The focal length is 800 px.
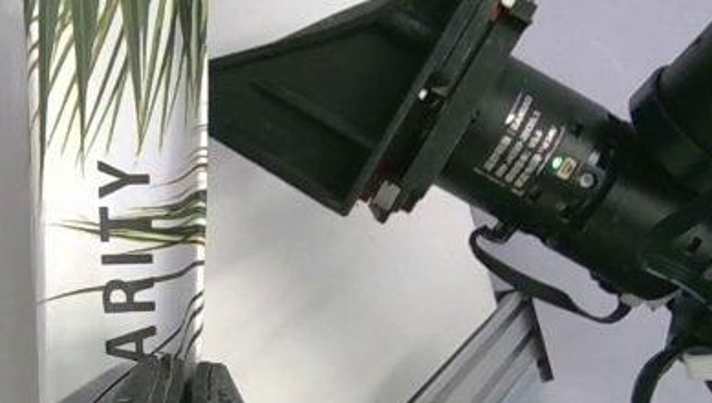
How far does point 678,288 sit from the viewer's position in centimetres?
31.6

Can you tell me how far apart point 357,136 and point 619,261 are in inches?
4.62

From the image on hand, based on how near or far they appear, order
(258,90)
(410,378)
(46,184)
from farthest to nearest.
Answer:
(410,378)
(258,90)
(46,184)

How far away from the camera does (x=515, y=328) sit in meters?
0.730

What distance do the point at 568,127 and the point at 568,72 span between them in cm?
39.1

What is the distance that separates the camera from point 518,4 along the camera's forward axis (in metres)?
0.288

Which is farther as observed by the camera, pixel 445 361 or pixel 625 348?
pixel 625 348

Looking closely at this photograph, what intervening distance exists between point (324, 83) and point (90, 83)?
0.467 feet

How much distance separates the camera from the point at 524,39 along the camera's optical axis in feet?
2.267

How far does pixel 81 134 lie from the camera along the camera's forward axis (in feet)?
0.453

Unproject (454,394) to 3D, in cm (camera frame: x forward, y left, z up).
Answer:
(61.7, -7.3, -14.8)

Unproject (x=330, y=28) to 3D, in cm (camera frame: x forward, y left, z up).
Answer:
(27.0, 1.0, 5.6)

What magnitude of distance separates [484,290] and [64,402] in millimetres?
584

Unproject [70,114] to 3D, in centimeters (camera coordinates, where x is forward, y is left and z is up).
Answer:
(13.7, 5.1, 1.6)

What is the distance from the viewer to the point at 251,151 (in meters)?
0.274

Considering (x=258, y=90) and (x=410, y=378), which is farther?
(x=410, y=378)

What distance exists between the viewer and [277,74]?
27.6 cm

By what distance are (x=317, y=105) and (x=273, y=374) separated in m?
0.217

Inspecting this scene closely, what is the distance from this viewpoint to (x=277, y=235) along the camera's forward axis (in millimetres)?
472

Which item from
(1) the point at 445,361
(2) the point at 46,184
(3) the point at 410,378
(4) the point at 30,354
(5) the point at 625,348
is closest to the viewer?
(2) the point at 46,184

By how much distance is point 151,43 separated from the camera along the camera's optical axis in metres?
0.142

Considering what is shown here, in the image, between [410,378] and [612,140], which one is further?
[410,378]

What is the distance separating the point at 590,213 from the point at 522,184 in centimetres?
2.7
